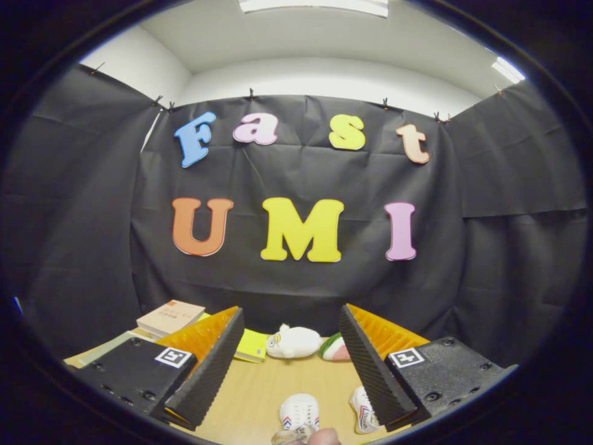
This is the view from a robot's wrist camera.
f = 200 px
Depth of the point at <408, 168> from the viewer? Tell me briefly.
34 inches from the camera.
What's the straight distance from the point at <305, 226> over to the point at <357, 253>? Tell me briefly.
Around 10 inches.
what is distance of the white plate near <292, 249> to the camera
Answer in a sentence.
I can't tell, because I don't see any white plate.
